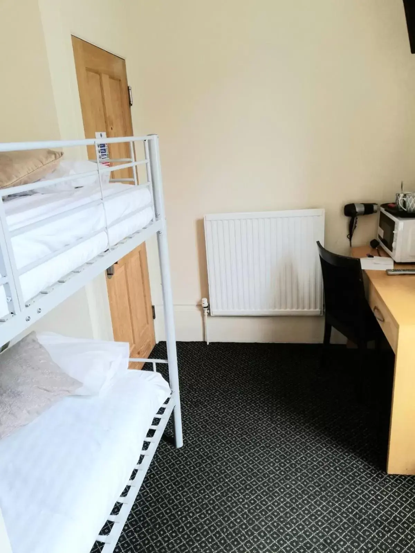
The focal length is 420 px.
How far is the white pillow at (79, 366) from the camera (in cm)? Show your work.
Edges: (37, 339), (129, 351)
Actual size ~ 36.6 cm
Size in pixels = sqrt((129 - 37)**2 + (351 - 339)**2) = 93 px
Depth = focal length * actual size / size in pixels = 420 * 36.6 / 93 = 165.3 cm
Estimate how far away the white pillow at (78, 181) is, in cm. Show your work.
Edges: (36, 189), (109, 180)
Actual size ~ 27.8 cm
Size in pixels = sqrt((109 - 36)**2 + (189 - 180)**2) = 74 px
Depth = focal length * actual size / size in pixels = 420 * 27.8 / 74 = 157.8 cm
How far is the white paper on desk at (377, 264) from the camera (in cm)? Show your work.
Edges: (360, 262), (393, 264)
Actual size ~ 19.1 cm
Size in pixels = sqrt((393 - 360)**2 + (264 - 262)**2) = 33 px
Depth = focal length * actual size / size in pixels = 420 * 19.1 / 33 = 243.1 cm
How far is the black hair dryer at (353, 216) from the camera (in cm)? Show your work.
Edges: (377, 204), (349, 242)
Actual size ~ 30.7 cm
Size in pixels = sqrt((377 - 349)**2 + (242 - 204)**2) = 47 px
Depth = focal length * actual size / size in pixels = 420 * 30.7 / 47 = 274.3 cm
